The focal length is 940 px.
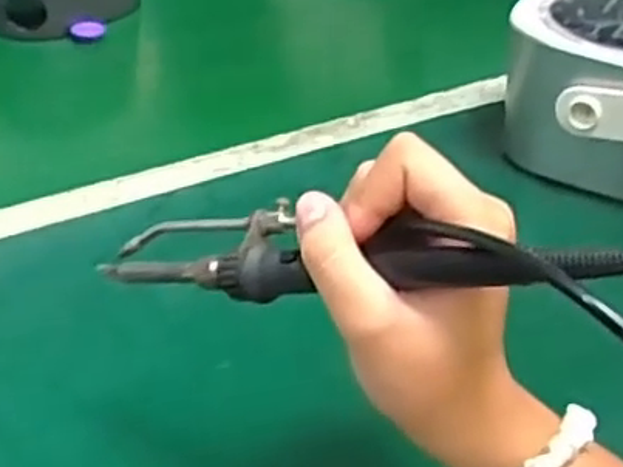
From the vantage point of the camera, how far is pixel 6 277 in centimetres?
51.2

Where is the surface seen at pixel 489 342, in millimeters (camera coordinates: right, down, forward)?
(59, 36, 311)

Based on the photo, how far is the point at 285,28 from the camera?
53.71 inches

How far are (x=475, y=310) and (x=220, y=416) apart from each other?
0.171 metres

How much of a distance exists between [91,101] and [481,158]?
13.87 inches

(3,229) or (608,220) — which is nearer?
(3,229)

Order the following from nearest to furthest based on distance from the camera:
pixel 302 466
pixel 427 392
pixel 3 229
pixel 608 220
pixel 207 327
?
1. pixel 427 392
2. pixel 302 466
3. pixel 207 327
4. pixel 3 229
5. pixel 608 220

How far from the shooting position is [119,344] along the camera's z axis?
19.12 inches

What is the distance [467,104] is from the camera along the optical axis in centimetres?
71.2

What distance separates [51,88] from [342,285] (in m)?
0.595

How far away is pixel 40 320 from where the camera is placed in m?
0.496

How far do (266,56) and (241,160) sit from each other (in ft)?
2.565

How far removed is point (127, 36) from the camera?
836 millimetres

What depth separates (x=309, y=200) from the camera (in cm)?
31.5

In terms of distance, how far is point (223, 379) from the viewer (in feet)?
1.496

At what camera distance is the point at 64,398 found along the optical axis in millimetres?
453

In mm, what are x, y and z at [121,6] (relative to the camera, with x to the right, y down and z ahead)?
(-162, -195, 838)

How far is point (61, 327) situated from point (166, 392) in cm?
7.6

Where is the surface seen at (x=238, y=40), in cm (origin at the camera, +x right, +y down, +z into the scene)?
(-10.2, -27.6, 137.8)

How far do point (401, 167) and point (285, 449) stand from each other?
16.8cm

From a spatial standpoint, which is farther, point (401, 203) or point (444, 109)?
point (444, 109)

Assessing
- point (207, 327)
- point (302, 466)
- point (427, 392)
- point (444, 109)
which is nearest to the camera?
point (427, 392)

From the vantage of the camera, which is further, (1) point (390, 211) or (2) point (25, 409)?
(2) point (25, 409)
